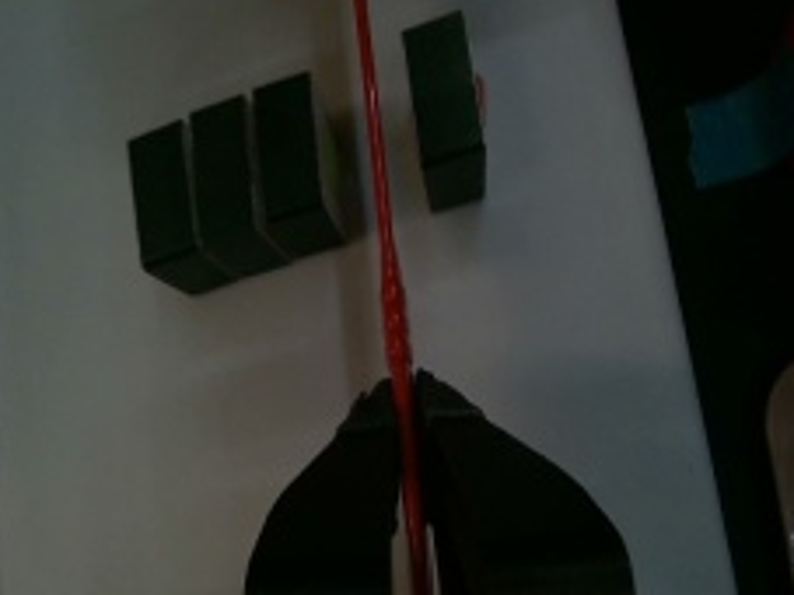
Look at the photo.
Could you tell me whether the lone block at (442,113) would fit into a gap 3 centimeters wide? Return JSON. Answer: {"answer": true}
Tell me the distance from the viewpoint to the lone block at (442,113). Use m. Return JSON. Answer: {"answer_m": 0.167}
